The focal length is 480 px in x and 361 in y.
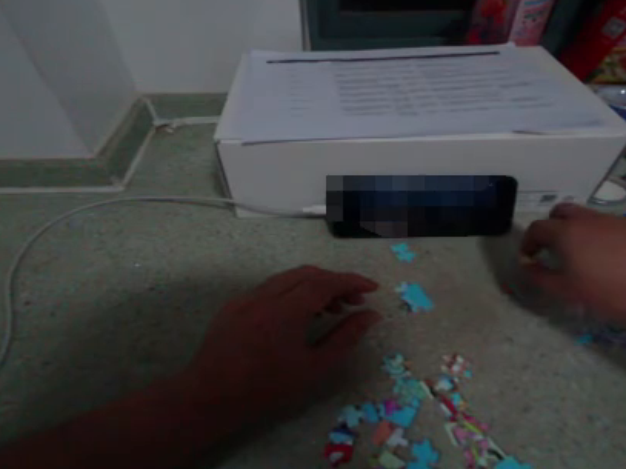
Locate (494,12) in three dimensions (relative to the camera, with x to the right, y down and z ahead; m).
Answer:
(0.210, -0.338, 0.499)

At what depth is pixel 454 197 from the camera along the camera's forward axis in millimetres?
421

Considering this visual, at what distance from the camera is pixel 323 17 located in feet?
1.975

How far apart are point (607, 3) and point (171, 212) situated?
0.611 meters

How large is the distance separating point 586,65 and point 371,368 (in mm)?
579

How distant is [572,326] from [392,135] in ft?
0.778

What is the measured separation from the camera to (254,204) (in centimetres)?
43.9

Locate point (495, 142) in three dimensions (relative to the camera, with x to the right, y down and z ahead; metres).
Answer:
(0.150, -0.101, 0.377)

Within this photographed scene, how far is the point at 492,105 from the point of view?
0.403m

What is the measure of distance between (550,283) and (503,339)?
0.233ft

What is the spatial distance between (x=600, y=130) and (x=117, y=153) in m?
0.484

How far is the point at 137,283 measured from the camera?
428 millimetres

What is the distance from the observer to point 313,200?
0.440 m

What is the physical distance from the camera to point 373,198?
0.436 m

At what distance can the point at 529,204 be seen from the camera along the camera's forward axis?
0.444m

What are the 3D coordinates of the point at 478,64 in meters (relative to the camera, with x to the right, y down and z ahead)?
(0.175, -0.237, 0.469)

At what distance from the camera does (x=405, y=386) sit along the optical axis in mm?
346

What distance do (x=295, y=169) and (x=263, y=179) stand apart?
31 millimetres
